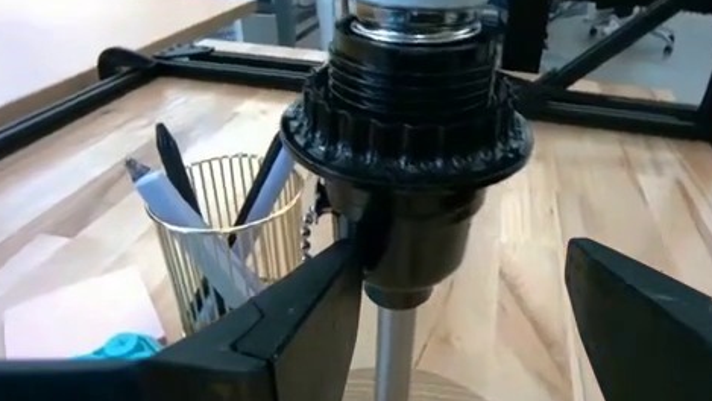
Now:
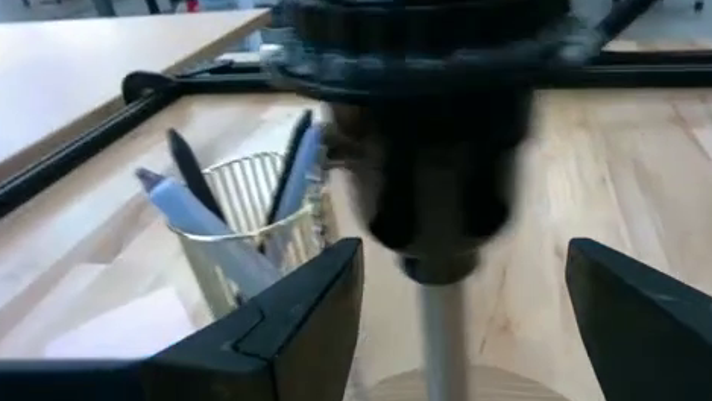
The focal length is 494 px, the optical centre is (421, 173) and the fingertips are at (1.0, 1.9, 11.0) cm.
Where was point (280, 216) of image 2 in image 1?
[252, 216]
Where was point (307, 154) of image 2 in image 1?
[282, 163]
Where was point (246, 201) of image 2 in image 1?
[221, 197]
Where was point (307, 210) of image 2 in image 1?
[278, 214]
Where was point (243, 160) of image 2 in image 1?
[222, 158]
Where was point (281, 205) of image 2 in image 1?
[254, 206]
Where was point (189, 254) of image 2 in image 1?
[162, 240]
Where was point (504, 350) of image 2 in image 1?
[442, 358]
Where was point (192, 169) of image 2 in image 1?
[174, 162]
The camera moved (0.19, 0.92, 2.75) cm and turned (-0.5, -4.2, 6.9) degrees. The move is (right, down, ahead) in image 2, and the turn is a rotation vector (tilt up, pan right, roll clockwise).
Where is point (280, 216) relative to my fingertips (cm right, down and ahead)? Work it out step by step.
In image 1: (252, 216)
Lens distortion: small
With the camera's turn undone = (252, 216) rotated by (0.5, 4.2, -6.9) degrees = (298, 228)
Shift in x = 298 − 280 = 18 px
Pixels from centre = 298 − 421 = -123 px
Depth = (focal length × move right − pixels from centre × move ahead) ÷ shift = (494 × 0.19 − (-123) × 2.75) ÷ 18 = (93.86 − (-338.25)) ÷ 18 = 432.11 ÷ 18 = 24.0 cm
Right of the camera = (x − centre x) × depth ÷ focal length = (280 − 421) × 24.0 ÷ 494 = -6.9 cm
Down from the camera = (y − centre y) × depth ÷ focal length = (216 − 173) × 24.0 ÷ 494 = 2.1 cm
From the fingertips = (right, down, depth) − fingertips = (-6.9, 2.1, 24.0) − (1.0, 1.9, 11.0) = (-7.9, 0.2, 13.0) cm
Would closing now pinch that exact spot? no
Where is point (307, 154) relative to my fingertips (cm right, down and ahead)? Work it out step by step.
In image 1: (282, 163)
Lens distortion: small
With the camera's turn undone = (282, 163) rotated by (0.5, 4.2, -6.9) degrees = (320, 173)
Shift in y = 173 − 154 = 19 px
Pixels from centre = 173 − 173 = 0 px
Depth = (focal length × move down − pixels from centre × move ahead) ÷ shift = (494 × 0.92 − 0 × 2.75) ÷ 19 = (454.48 − 0) ÷ 19 = 454.48 ÷ 19 = 23.9 cm
Right of the camera = (x − centre x) × depth ÷ focal length = (307 − 421) × 23.9 ÷ 494 = -5.5 cm
Down from the camera = (y − centre y) × depth ÷ focal length = (154 − 173) × 23.9 ÷ 494 = -0.9 cm
From the fingertips = (right, down, depth) − fingertips = (-5.5, -0.9, 23.9) − (1.0, 1.9, 11.0) = (-6.5, -2.8, 12.9) cm
Would closing now pinch that exact spot? no
